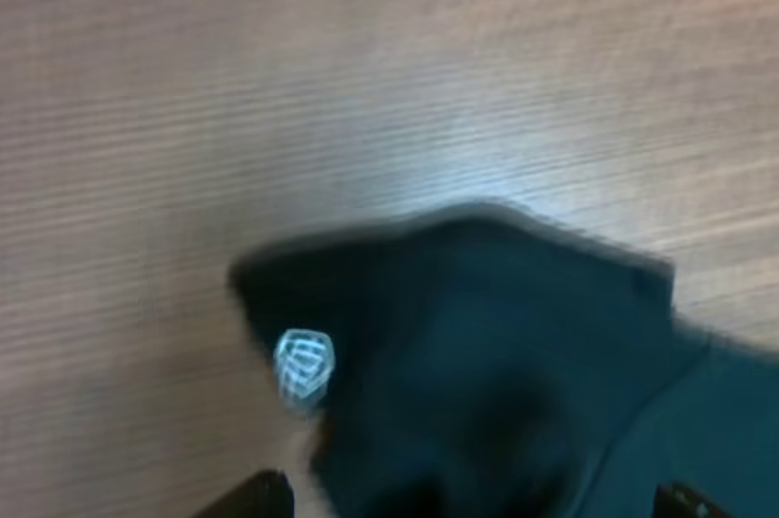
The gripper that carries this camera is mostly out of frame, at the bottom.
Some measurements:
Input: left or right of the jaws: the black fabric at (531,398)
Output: Right!
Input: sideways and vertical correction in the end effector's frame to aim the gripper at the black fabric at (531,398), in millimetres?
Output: It's 19 mm to the right and 43 mm down in the gripper's frame.
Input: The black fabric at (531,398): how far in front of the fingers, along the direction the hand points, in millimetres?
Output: 90 mm along the approach axis.
